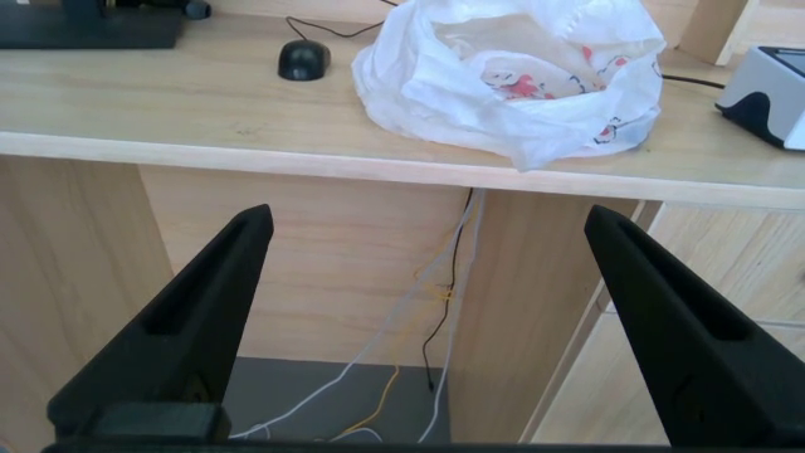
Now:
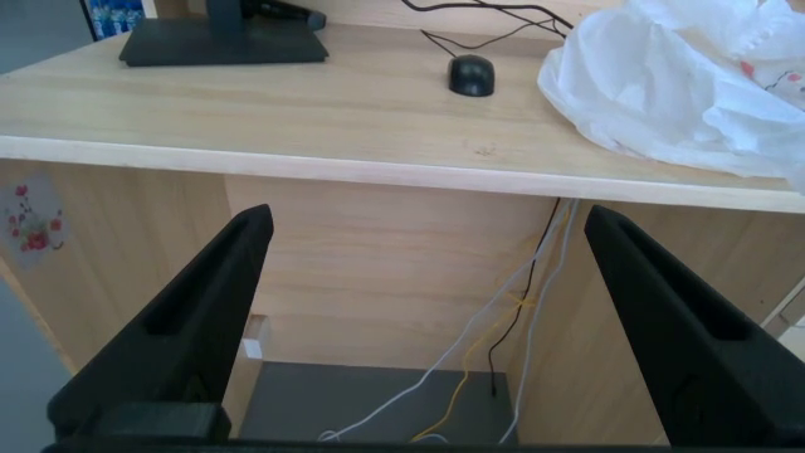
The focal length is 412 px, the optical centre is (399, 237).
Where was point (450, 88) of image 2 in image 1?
[279, 73]
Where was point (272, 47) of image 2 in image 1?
[122, 34]
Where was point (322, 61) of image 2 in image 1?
[171, 47]
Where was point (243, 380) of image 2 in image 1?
hidden
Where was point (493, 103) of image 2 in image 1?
[310, 87]
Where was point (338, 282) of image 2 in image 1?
[266, 274]
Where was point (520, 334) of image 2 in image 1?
[451, 328]
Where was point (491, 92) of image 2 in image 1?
[320, 76]
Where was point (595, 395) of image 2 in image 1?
[492, 389]
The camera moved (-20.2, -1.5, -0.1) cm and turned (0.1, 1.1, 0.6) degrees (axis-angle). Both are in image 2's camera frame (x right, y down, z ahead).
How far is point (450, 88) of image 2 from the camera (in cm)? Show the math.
Match in image 1: (279, 73)
Lens distortion: small
Corrected for the turn = (279, 73) rotated by (-0.1, -1.1, -0.6) degrees = (269, 74)
Disparity in x = 269 - 450 = -181 px
Pixels from centre = 269 - 399 = -130 px
Depth = (focal length * move right - pixels from centre * move ahead) / disparity = (412 * (-20.2) - (-130) * (-0.1)) / (-181) = (-8322.4 - 13) / (-181) = -8335.4 / (-181) = 46.1 cm
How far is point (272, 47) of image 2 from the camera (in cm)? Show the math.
Match in image 1: (122, 34)
Lens distortion: small
Corrected for the turn = (122, 34) rotated by (-0.1, -1.1, -0.6) degrees = (108, 35)
Disparity in x = 108 - 272 = -164 px
Pixels from centre = 108 - 399 = -291 px
Depth = (focal length * move right - pixels from centre * move ahead) / disparity = (412 * (-20.2) - (-291) * (-0.1)) / (-164) = (-8322.4 - 29.1) / (-164) = -8351.5 / (-164) = 50.9 cm
